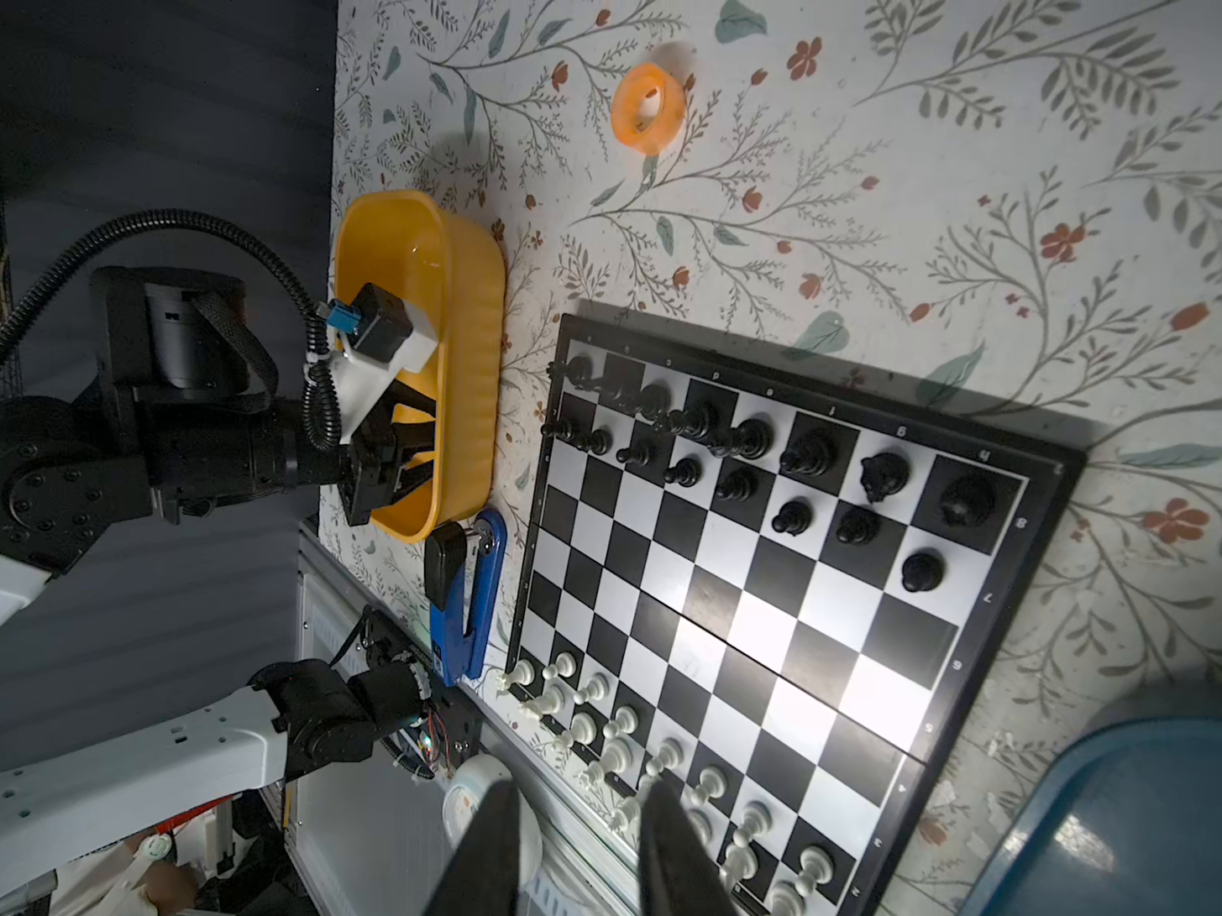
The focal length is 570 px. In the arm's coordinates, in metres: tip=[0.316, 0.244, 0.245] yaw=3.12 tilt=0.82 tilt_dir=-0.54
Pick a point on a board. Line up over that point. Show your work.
Board: at (763, 641)
Where the gripper would land: (899, 576)
Offset right in the image ≈ -0.067 m
Offset up in the image ≈ -0.047 m
Image right, in the arm's axes = (cos(yaw), sin(yaw)) = (cos(3.12), sin(3.12)) = (-1.000, 0.022)
Image up, in the arm's axes = (-sin(yaw), cos(yaw)) = (-0.022, -1.000)
Move = offset right · image right + offset up · image up = -0.067 · (-1.000, 0.022) + (-0.047) · (-0.022, -1.000) = (0.068, 0.046) m
Target = tip + move = (0.316, 0.244) + (0.068, 0.046) = (0.384, 0.290) m
Length of the move = √(0.068² + 0.046²) = 0.082 m
Lined up to begin with (within 0.02 m)? 0.082 ≥ 0.02, so no
